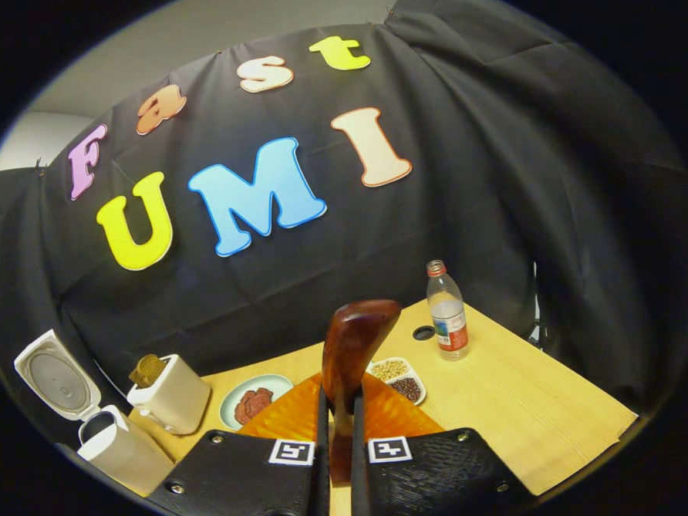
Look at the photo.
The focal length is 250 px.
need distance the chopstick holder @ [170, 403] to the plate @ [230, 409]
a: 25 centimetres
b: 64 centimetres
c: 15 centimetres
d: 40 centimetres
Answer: c
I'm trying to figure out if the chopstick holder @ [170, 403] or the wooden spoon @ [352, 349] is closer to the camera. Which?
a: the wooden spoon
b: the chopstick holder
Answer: a
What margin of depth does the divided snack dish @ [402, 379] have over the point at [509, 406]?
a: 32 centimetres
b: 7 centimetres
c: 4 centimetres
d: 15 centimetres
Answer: d
